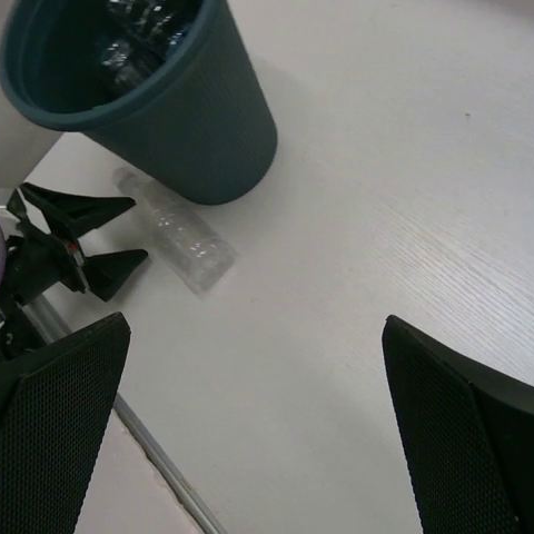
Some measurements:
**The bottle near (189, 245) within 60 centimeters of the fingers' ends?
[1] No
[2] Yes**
[2] Yes

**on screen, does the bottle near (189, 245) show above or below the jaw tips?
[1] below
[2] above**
[2] above

